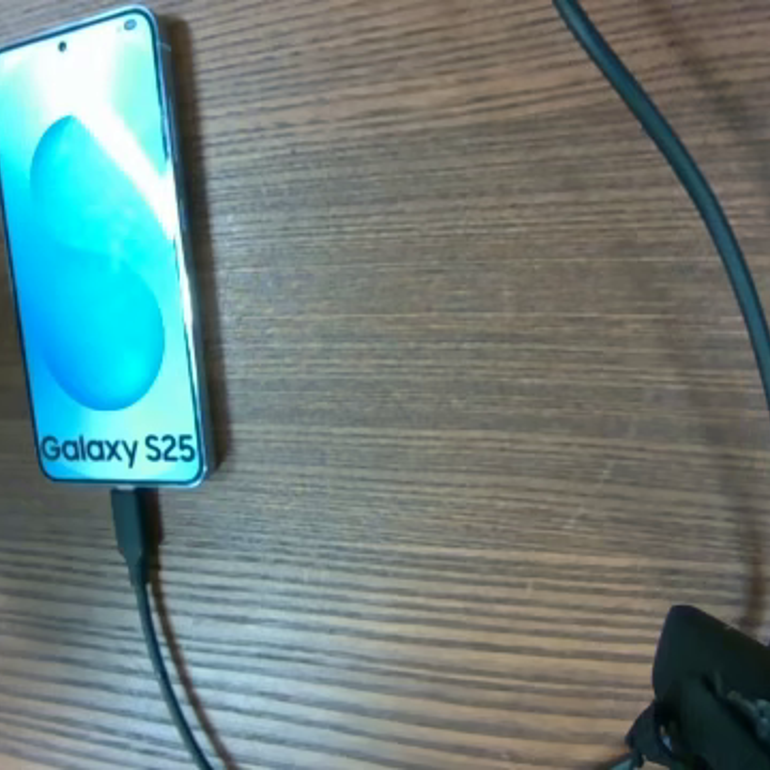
What move in the plane perpendicular to the gripper's axis makes the tool tip face the phone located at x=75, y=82 head-on, in cm?
Answer: 7.7 to the left, 6.7 up
